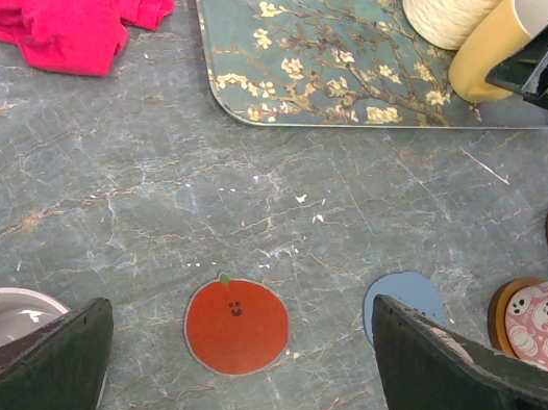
the red coaster at [235, 324] width across = 0.086 metres.
the red coaster at [235, 324] range from camera = 0.367 metres.
